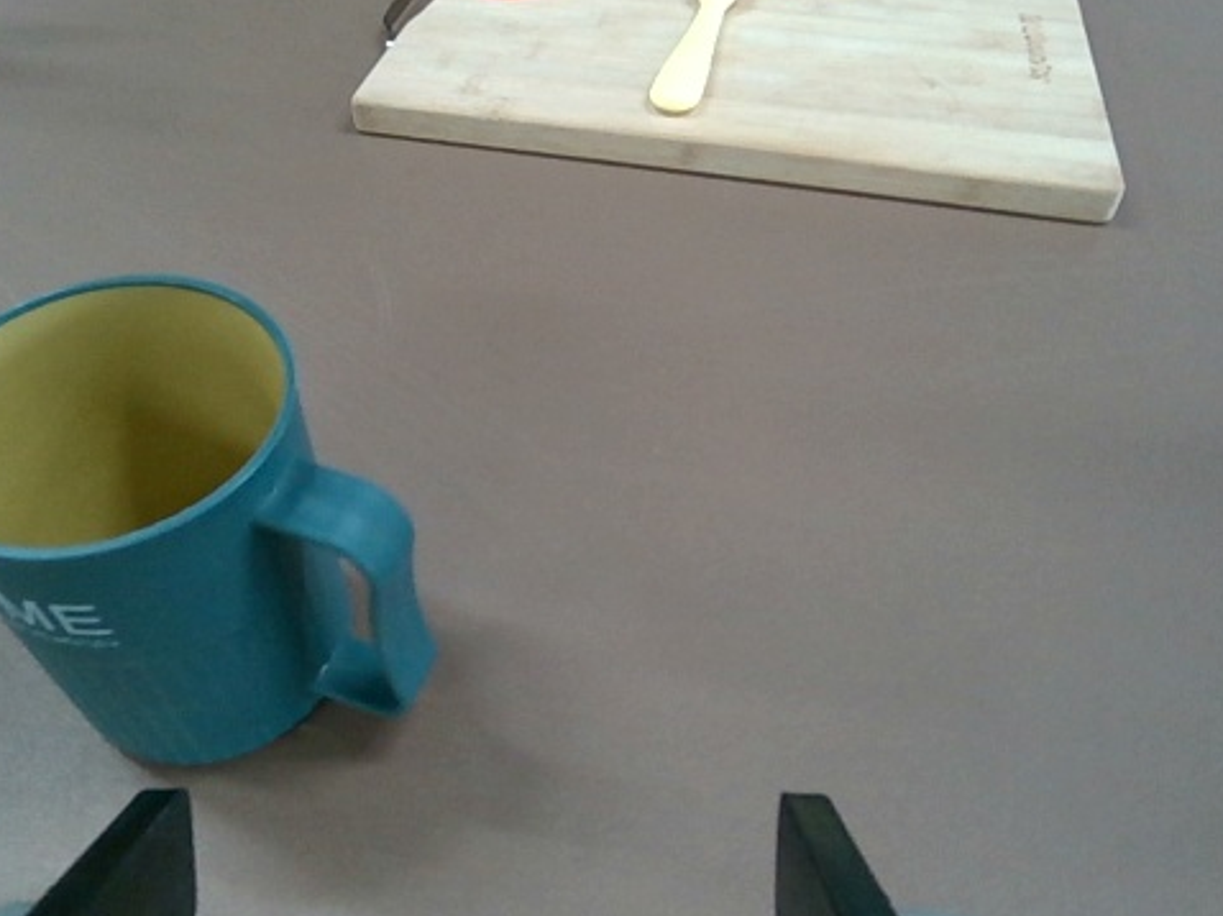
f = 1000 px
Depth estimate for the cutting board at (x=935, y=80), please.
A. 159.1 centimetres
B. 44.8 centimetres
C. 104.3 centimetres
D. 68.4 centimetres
B.
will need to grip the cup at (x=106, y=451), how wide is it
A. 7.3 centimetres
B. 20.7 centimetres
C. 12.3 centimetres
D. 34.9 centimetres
A.
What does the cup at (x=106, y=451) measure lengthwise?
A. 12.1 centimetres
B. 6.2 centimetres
A.
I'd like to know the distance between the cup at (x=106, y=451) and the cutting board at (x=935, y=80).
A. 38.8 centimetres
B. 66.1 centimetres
A.
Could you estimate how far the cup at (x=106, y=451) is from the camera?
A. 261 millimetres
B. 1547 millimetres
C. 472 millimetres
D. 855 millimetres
A.
